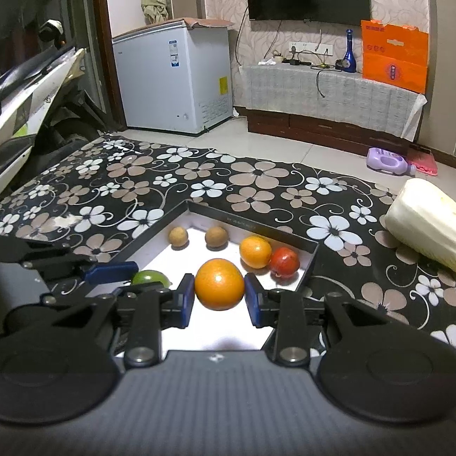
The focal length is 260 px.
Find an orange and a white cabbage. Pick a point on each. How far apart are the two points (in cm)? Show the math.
Orange: pixel (218, 281), depth ≈ 13.1 cm
White cabbage: pixel (424, 219), depth ≈ 23.3 cm
Offset in the image plane ≈ 24.2 cm
Depth offset = 23.3 - 13.1 = 10.2 cm
Total distance = √(offset in the image plane² + depth offset²) = √(24.2² + 10.2²) = 26.3 cm
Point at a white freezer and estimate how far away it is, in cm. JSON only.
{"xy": [173, 72], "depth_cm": 162.1}
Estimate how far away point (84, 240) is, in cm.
34.6
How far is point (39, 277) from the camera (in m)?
0.136
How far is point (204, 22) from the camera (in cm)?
141.7
